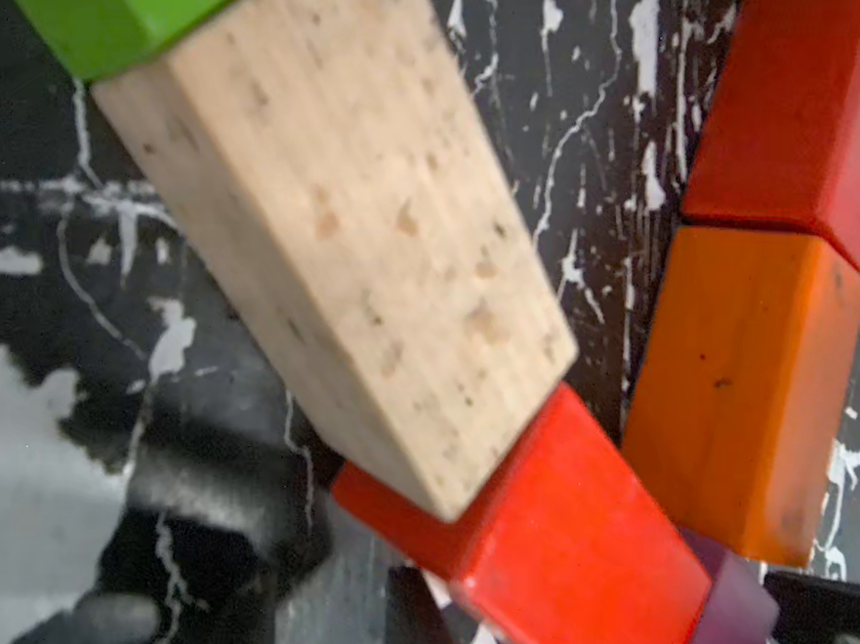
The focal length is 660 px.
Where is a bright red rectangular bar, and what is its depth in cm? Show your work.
Position in the image: (564, 565)
Edge pixels: (482, 620), (620, 455)
Size in the image = sqrt((620 - 482)**2 + (620 - 455)**2) = 215 px
Real size ~ 3.0 cm
Depth = focal length * real size / size in the image = 660 * 3.0 / 215 = 9.2 cm
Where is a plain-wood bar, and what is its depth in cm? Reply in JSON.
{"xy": [348, 210], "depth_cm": 6.6}
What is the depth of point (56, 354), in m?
0.08
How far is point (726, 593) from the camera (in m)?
0.11
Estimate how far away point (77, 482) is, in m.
0.08
